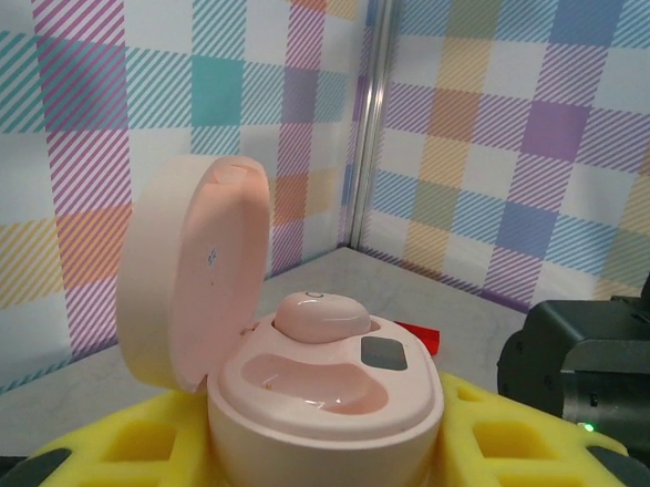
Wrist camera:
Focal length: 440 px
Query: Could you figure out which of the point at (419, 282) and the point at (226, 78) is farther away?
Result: the point at (419, 282)
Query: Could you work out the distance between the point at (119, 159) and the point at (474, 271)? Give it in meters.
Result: 0.656 meters
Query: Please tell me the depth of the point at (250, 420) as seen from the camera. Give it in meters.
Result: 0.059 meters
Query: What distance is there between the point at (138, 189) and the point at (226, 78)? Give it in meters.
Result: 0.192 meters
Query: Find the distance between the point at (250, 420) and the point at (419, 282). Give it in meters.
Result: 0.764 meters
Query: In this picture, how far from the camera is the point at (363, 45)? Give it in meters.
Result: 0.821 meters
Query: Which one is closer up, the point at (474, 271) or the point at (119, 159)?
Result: the point at (119, 159)
